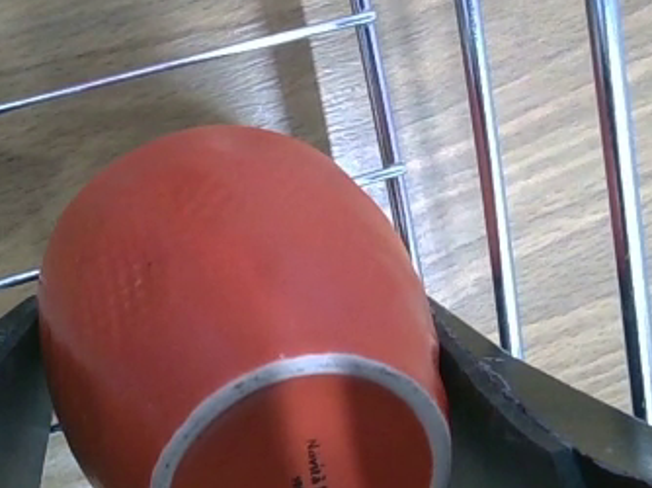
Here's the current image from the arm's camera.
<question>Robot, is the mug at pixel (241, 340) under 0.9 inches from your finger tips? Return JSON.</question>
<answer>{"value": false}</answer>
